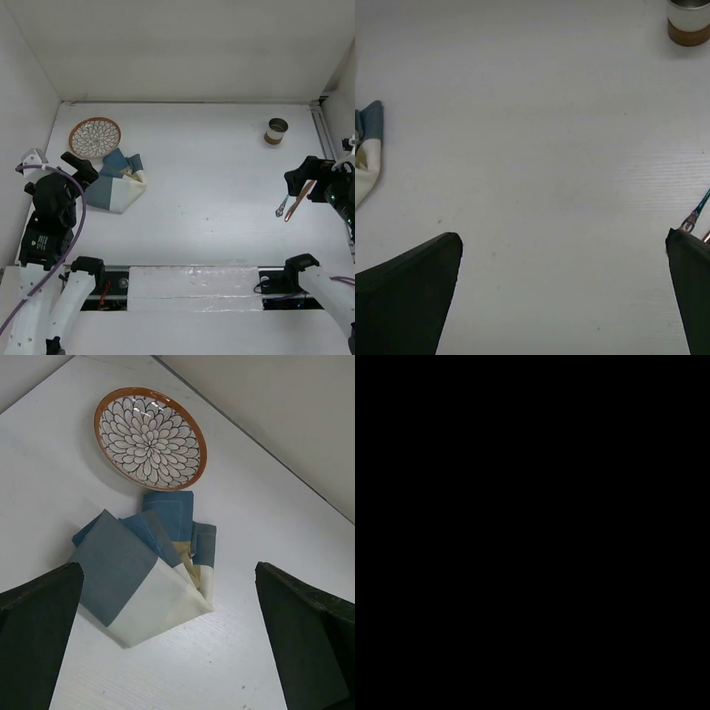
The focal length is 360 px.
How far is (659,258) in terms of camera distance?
1.447ft

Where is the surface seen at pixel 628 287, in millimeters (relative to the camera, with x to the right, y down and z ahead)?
(122, 140, 444)

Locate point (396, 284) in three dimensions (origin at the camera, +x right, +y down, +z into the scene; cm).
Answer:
(-3.6, 2.9, 10.0)

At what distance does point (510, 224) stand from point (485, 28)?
1.190 feet

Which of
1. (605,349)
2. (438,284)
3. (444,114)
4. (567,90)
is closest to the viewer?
(438,284)

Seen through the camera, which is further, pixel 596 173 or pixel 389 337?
pixel 596 173

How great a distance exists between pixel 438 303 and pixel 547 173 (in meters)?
0.41

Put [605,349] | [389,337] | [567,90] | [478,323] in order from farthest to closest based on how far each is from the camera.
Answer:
[567,90]
[478,323]
[605,349]
[389,337]

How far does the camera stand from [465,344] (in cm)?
49.6

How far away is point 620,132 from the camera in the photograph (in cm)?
51.2

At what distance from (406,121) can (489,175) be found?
0.655ft

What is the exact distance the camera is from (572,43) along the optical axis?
0.59 m

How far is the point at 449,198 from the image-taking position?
1.895ft

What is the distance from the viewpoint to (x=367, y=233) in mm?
611

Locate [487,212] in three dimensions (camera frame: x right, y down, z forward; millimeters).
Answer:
(-65, 52, 547)

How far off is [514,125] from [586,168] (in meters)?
0.14

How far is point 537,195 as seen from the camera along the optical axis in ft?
1.73

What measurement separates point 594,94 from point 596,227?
0.20 metres

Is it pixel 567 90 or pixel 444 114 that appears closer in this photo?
pixel 567 90

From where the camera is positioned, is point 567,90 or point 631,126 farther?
point 567,90

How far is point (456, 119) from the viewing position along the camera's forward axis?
621mm

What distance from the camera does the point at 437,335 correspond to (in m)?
0.13
